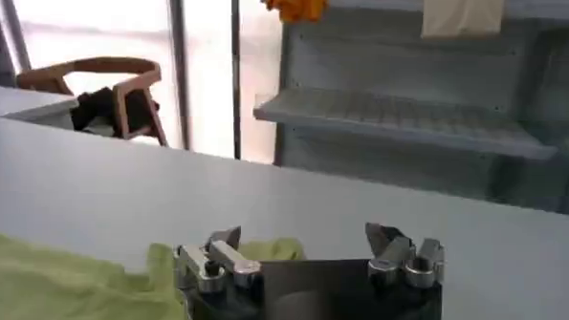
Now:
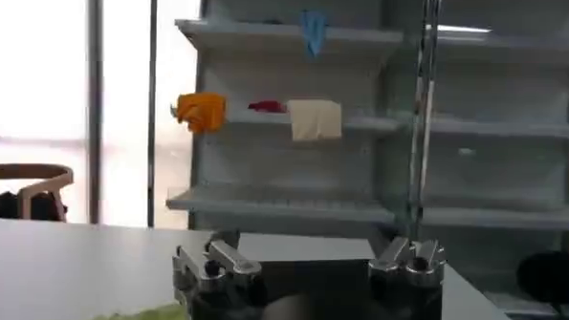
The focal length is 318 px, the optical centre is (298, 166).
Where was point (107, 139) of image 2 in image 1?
[190, 29]
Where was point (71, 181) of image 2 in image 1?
[159, 78]
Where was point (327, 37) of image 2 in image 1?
out of view
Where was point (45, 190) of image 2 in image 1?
[136, 87]
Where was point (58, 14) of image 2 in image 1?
out of view
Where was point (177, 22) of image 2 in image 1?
out of view
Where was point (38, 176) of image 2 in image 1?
[129, 70]
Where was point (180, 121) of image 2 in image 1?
[269, 8]
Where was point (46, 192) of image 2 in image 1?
[137, 89]
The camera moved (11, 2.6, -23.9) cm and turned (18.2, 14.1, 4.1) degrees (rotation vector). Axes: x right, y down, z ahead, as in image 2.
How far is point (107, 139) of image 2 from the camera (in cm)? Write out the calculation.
Same point in image 1: (190, 29)
Lens distortion: small
Corrected for the turn = (190, 29) rotated by (-18.2, -14.1, -4.1) degrees = (99, 140)
Shift in x = 99 - 107 = -8 px, too small to triangulate
Depth by eye ≈ 185.4 cm
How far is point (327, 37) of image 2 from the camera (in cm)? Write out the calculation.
Same point in image 1: out of view, so can't triangulate
Depth by eye ≈ 122.0 cm
